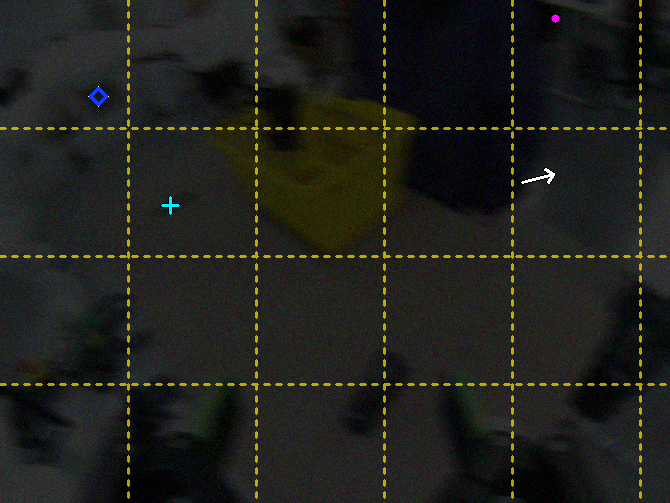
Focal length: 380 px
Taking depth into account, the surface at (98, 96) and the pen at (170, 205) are 369 centimeters apart.
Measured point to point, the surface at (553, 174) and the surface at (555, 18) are 291 centimeters apart.
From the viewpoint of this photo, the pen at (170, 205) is 93 centimeters away.
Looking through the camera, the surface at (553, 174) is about 205 centimeters away.
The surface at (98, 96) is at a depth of 338 centimeters.
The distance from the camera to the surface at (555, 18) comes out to 328 centimeters.
